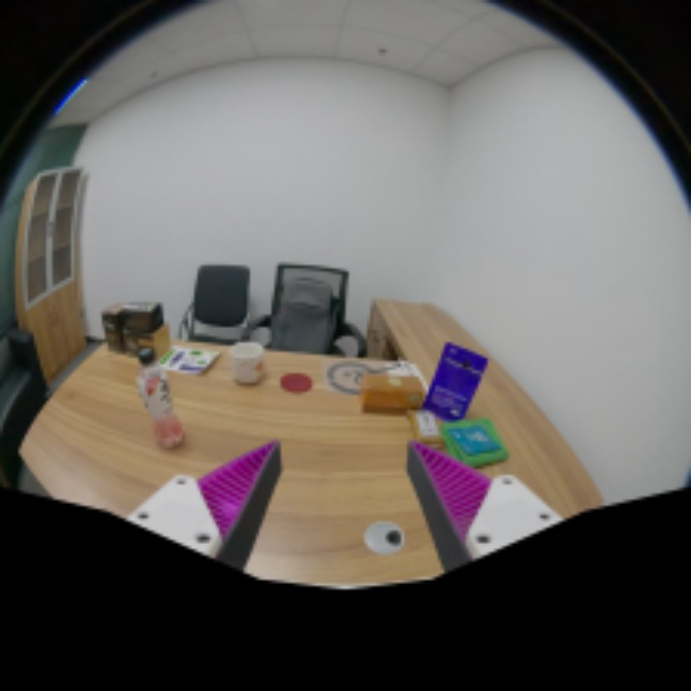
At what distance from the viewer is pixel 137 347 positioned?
2.127 feet

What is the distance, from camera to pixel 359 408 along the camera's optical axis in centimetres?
66.7

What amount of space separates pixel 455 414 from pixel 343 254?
1451 mm

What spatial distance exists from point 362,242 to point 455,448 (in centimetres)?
157.0

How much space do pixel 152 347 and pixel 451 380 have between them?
2.787ft

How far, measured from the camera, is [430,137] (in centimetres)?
145.1

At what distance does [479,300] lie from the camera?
4.120 feet

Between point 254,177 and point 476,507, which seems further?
point 254,177

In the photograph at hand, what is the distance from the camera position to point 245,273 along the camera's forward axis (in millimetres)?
1555

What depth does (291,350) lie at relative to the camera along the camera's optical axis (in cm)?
138.0

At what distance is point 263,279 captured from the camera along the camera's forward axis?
5.997 ft

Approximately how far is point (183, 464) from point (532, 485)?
753 millimetres

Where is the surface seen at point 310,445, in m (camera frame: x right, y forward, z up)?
(-0.074, 0.529, -0.209)

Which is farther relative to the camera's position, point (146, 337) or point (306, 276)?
point (306, 276)

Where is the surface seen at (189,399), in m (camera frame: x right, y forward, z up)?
(-0.387, 0.578, -0.136)

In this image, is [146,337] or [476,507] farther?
[146,337]

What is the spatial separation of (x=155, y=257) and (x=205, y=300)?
0.687 m

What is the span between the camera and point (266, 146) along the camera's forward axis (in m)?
1.401

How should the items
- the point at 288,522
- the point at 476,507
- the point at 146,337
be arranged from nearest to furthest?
the point at 476,507, the point at 288,522, the point at 146,337

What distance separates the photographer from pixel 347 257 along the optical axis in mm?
1822

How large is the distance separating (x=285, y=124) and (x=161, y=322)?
158.2cm

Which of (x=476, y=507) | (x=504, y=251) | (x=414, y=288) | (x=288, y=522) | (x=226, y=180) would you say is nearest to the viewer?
(x=476, y=507)

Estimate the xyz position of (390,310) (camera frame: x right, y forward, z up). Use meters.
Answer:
(0.241, 1.453, 0.188)
